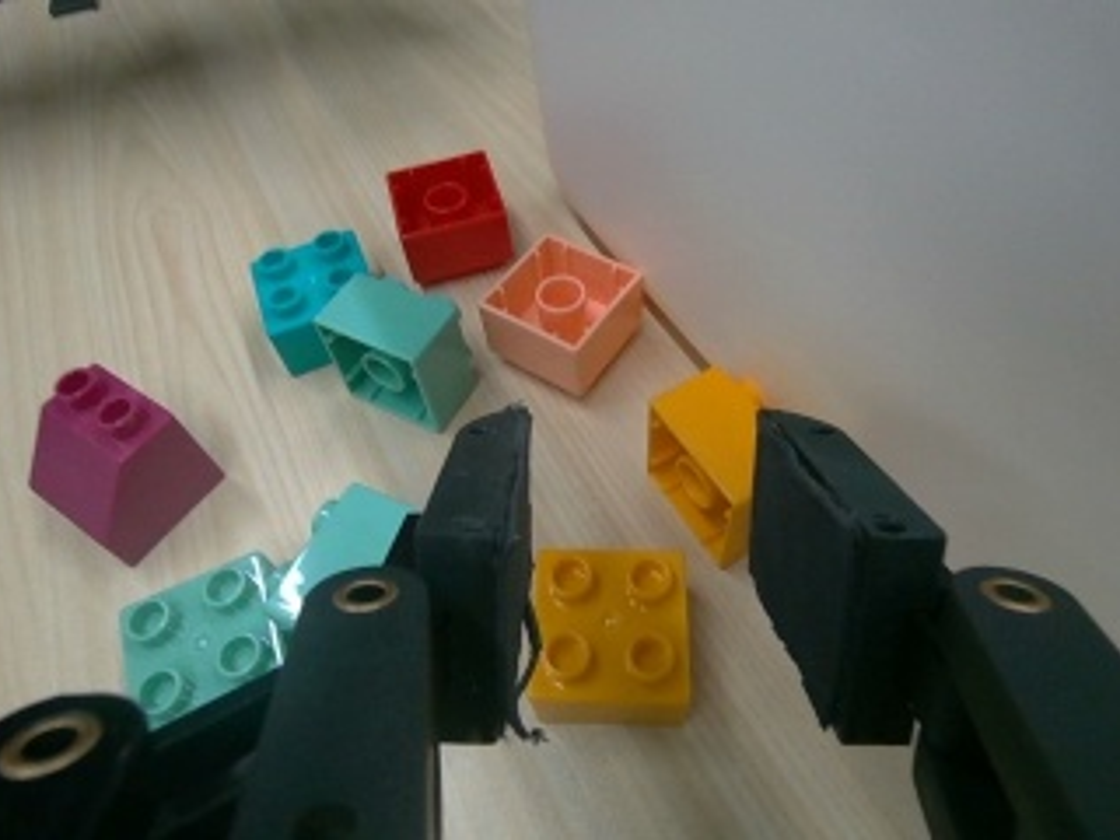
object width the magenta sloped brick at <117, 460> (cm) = 4.0
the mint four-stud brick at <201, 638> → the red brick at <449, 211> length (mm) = 132
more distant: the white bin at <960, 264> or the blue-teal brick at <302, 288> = blue-teal brick
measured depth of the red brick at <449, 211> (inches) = 8.8
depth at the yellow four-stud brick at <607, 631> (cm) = 15.0
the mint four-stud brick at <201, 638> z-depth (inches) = 6.1
